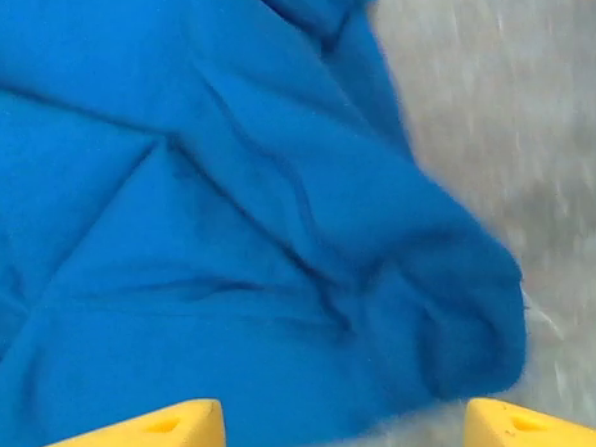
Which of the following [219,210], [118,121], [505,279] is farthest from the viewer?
[118,121]

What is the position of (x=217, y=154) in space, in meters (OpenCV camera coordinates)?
(-0.041, -0.035, 0.263)

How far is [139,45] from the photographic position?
0.955ft

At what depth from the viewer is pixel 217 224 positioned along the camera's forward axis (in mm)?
253

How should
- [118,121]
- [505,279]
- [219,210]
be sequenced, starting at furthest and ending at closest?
[118,121] > [219,210] > [505,279]

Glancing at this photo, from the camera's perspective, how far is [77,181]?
0.899ft

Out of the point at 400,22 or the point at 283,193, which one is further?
the point at 400,22

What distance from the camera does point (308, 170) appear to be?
23.6cm

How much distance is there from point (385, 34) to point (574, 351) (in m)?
0.206

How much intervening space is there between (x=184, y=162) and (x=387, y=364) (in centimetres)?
14.5

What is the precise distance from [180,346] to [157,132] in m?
0.113

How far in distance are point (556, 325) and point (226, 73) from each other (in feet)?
0.660

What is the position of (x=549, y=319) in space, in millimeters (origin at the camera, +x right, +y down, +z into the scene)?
(111, 43, 213)

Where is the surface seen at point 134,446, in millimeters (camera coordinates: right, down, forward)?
(-23, 32, 73)

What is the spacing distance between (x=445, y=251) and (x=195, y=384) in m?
0.130

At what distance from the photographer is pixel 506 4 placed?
28.0 centimetres

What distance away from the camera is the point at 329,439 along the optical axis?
0.222 meters

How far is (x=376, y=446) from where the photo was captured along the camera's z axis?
22.0cm

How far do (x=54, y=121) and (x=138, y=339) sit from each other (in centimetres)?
13.1

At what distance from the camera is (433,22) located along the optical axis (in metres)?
0.293

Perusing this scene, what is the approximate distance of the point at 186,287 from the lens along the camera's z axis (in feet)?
0.824

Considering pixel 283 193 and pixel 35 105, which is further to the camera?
pixel 35 105

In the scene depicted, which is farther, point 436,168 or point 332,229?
point 436,168
